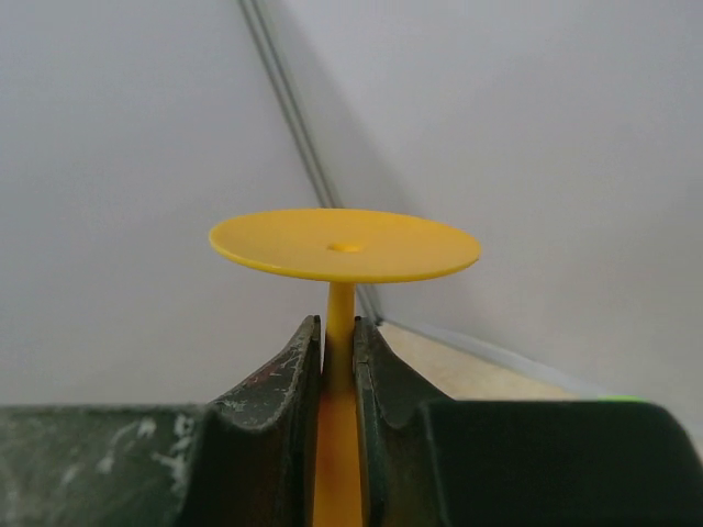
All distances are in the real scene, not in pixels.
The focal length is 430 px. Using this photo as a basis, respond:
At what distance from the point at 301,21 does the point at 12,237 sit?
0.542 metres

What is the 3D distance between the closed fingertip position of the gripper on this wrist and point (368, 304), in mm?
890

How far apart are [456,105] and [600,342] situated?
15.92 inches

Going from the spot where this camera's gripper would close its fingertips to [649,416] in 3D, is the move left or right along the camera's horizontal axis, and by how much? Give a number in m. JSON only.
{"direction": "right", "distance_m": 0.028}

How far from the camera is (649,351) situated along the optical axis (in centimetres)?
58.2

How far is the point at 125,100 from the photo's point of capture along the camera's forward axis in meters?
0.646

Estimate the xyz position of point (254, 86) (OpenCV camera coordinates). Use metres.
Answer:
(-0.175, -0.326, 0.772)

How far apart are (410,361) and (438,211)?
12.69 inches

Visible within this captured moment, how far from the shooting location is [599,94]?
45.0cm

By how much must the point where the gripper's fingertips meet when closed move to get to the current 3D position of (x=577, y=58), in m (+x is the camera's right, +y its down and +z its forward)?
(0.240, -0.238, 0.295)

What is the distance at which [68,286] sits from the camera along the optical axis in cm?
64.0

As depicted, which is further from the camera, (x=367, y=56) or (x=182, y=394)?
(x=182, y=394)

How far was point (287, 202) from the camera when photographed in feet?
2.817

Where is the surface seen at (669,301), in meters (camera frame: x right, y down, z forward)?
(0.391, 0.042, 0.523)

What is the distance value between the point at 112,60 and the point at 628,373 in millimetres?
888

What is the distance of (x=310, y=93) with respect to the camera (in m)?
0.794

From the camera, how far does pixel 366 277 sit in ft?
0.337

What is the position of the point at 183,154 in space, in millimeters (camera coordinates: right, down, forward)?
(-279, -188, 715)

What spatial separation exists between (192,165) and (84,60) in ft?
0.672

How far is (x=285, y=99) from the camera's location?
79.5cm

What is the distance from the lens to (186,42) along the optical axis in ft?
2.246

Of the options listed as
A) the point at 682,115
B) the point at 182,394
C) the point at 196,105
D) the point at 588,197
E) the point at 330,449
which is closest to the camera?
the point at 330,449

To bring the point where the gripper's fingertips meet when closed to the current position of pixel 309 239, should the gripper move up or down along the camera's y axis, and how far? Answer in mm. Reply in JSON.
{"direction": "up", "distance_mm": 28}

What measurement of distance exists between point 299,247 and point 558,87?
47.5 centimetres

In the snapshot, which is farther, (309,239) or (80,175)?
(80,175)

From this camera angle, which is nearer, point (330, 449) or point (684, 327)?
point (330, 449)

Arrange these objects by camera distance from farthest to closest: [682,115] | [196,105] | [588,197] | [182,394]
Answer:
1. [182,394]
2. [196,105]
3. [588,197]
4. [682,115]
